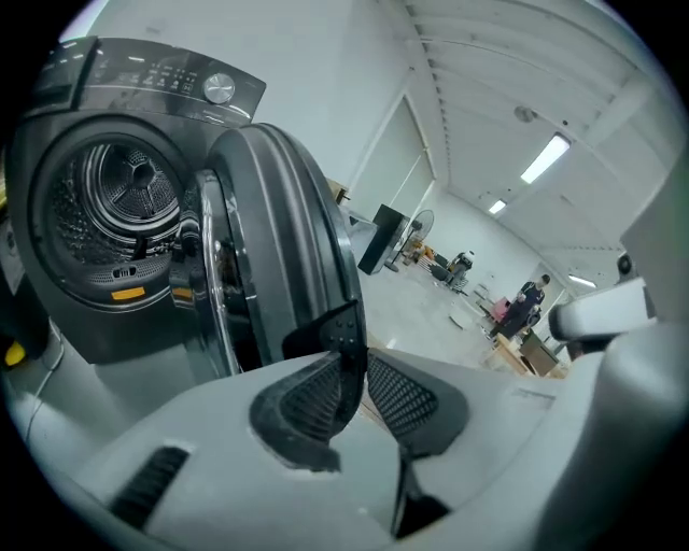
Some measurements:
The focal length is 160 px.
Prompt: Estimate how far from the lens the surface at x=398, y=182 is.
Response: 2.685 m

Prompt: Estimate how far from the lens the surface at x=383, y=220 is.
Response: 2.268 m

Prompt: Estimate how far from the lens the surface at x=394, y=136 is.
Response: 1.797 m

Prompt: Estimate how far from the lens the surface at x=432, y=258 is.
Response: 4.809 m

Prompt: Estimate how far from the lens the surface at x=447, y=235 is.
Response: 4.640 m

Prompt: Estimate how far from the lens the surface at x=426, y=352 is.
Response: 1.526 m

